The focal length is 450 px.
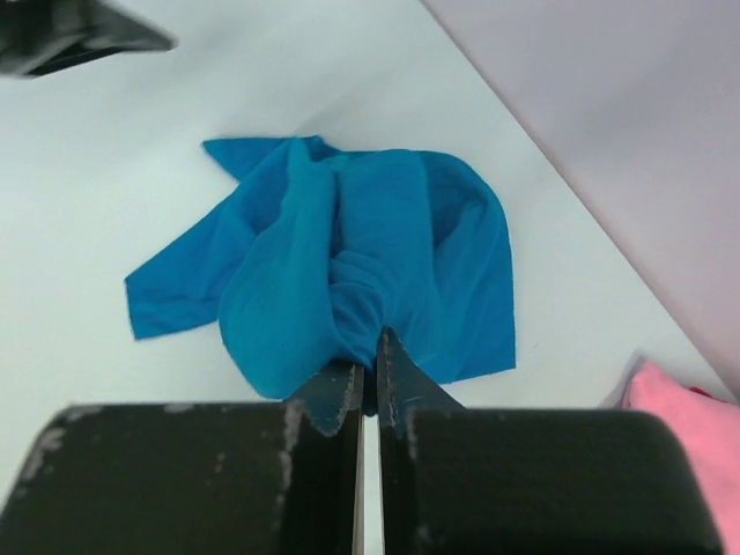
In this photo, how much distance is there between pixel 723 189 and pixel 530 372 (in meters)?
0.224

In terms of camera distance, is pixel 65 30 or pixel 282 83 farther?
pixel 282 83

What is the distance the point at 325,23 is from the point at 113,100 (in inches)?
8.58

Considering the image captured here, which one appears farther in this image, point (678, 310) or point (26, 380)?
point (678, 310)

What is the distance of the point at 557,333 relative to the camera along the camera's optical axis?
461mm

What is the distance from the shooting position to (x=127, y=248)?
402mm

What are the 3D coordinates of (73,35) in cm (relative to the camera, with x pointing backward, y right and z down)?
(-15.1, -10.2, -8.3)

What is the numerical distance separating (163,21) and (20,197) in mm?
209

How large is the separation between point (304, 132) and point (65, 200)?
0.733ft

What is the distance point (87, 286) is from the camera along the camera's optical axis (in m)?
0.393

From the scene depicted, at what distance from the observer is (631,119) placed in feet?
1.152

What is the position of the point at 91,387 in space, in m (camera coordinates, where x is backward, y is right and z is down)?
(-0.385, -0.244, 0.092)

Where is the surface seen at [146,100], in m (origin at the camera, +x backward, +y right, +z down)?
(-0.418, -0.214, -0.169)

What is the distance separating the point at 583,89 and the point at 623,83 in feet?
0.120

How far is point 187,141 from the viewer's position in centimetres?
42.0

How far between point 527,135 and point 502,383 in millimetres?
261

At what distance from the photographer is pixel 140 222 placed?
0.406 meters

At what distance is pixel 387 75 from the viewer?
0.464 metres

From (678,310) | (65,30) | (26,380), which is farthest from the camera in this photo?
(678,310)

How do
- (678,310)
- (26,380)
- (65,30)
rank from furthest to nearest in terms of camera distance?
(678,310), (26,380), (65,30)

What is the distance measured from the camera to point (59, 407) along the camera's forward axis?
380 mm

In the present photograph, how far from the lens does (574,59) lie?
1.167 ft
